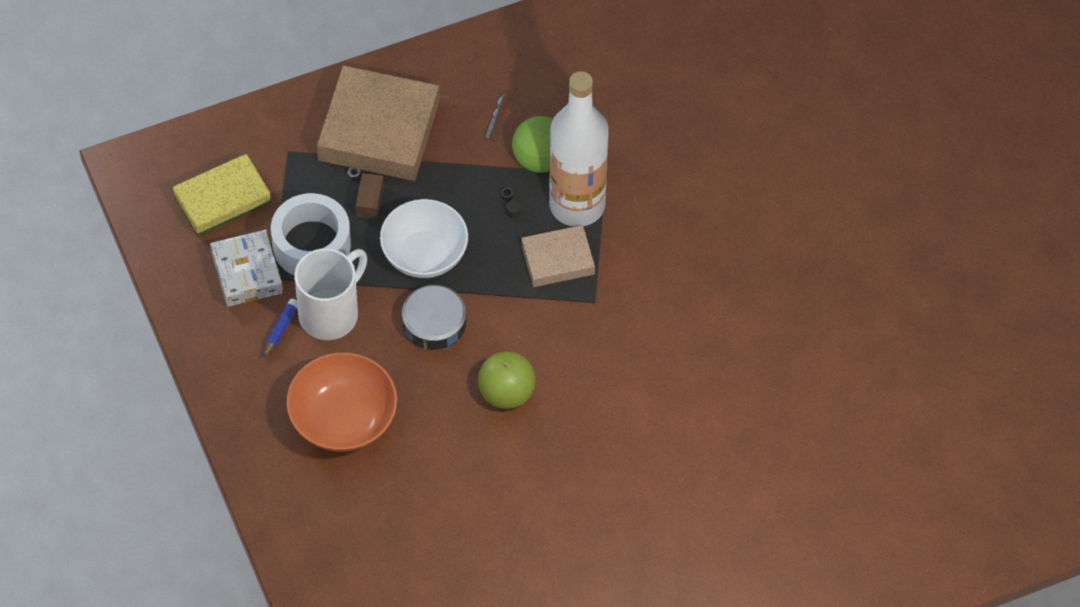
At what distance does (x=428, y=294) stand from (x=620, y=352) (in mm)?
267

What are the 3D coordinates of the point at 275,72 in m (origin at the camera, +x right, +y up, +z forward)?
(-0.430, 0.375, 6.259)

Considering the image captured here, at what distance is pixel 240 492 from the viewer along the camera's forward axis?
5004mm

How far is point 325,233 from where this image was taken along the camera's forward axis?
5.198 meters

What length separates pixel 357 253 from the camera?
5.082 meters

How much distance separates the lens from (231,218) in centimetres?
520.5

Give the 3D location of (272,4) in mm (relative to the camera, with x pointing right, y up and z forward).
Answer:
(-440, 492, 6326)

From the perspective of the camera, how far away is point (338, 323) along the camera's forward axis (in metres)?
5.087

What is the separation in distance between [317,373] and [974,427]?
0.867 metres

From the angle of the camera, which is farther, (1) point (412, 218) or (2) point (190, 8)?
(2) point (190, 8)

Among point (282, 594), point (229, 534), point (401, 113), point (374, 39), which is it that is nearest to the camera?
point (282, 594)

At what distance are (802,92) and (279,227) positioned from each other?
0.757 metres

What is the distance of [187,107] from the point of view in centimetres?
622.4

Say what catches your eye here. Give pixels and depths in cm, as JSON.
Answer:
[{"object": "box", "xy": [246, 268], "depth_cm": 514.1}, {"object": "bottle", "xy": [578, 157], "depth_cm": 505.2}]

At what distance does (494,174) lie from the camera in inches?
206.56

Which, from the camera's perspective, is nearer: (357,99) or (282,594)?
(282,594)

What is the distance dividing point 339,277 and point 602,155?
0.386 m

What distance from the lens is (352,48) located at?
6284 millimetres
